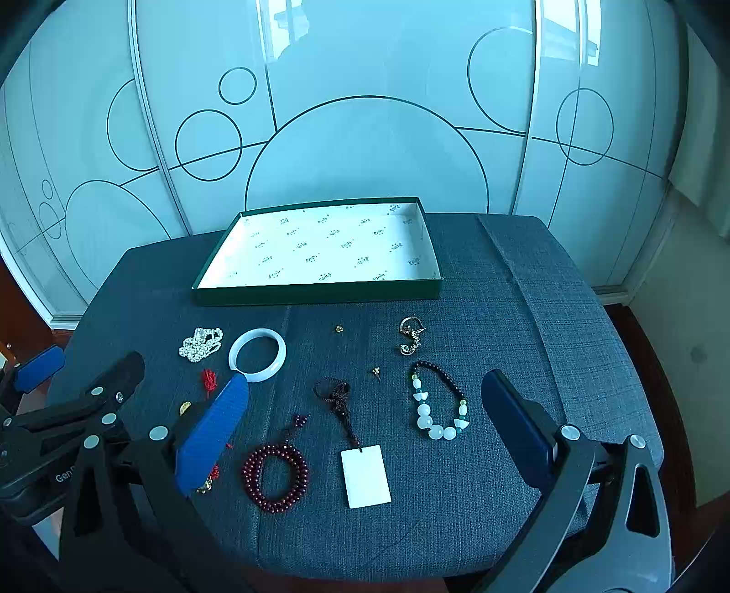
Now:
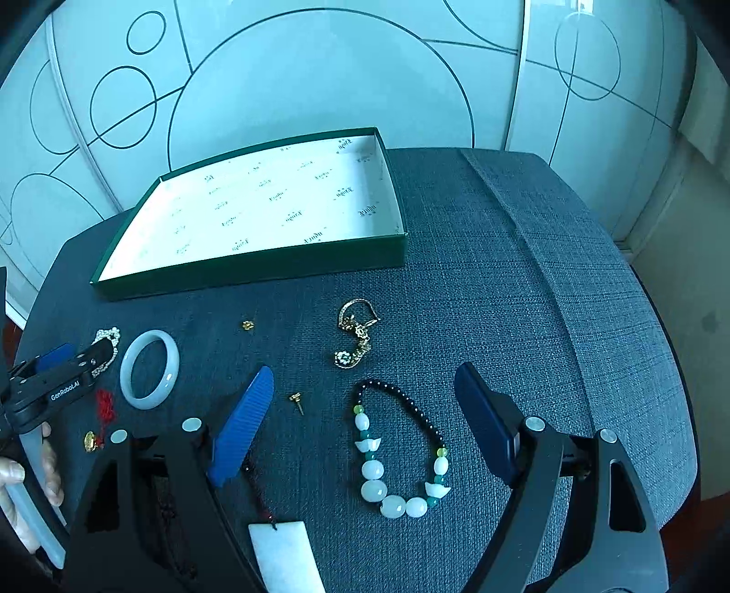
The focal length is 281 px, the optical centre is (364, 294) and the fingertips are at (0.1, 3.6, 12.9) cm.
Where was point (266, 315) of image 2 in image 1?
[347, 323]
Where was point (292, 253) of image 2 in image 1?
[365, 286]
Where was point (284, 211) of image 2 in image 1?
[355, 256]
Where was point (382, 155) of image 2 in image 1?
[422, 219]
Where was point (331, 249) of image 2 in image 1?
[392, 285]
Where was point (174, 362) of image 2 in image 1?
[283, 351]
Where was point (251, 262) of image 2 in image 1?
[335, 289]
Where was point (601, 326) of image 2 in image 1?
[568, 340]
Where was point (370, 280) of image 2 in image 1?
[418, 306]
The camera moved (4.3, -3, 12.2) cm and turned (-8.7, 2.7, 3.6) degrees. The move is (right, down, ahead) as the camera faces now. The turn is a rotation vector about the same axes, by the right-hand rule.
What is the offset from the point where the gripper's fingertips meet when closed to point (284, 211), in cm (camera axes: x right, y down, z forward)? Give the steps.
In image 1: (355, 256)
Lens distortion: too large to triangulate
Estimated depth ~ 26.9 cm
Right of the camera ~ -8.1 cm
Down from the camera ~ -8.4 cm
Offset = (right, down, depth) - fingertips = (-8.1, -8.4, 26.9) - (0.1, 3.6, 12.9) = (-8.2, -12.0, 14.0) cm
Would the fingertips close on that exact spot? no
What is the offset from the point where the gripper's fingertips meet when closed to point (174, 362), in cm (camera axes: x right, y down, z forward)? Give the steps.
In image 1: (283, 351)
Lens distortion: too large to triangulate
Estimated depth ~ 17.0 cm
Right of the camera ~ -14.2 cm
Down from the camera ~ 5.0 cm
Offset = (right, down, depth) - fingertips = (-14.2, 5.0, 17.0) - (0.1, 3.6, 12.9) = (-14.3, 1.4, 4.1) cm
Would the fingertips close on that exact spot? no
